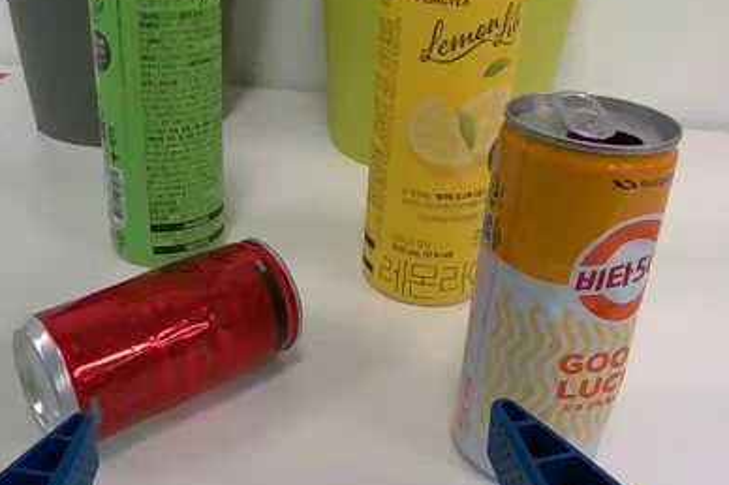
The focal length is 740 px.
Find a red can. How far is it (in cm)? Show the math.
Location: (164, 335)
Edges: (24, 393), (295, 292)
Span in pixels = √((295 - 24)² + (393 - 292)²) = 289 px
Real span ≈ 11.0 cm
Distance = focal length × real span / span in pixels = 740 × 11.0 / 289 = 28.2 cm
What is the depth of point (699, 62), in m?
0.600
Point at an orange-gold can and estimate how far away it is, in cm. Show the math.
Location: (570, 286)
Edges: (478, 272), (641, 305)
Span in pixels = √((641 - 478)² + (305 - 272)²) = 166 px
Real span ≈ 5.0 cm
Distance = focal length × real span / span in pixels = 740 × 5.0 / 166 = 22.3 cm
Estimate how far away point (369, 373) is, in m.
0.322
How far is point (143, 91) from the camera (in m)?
0.350
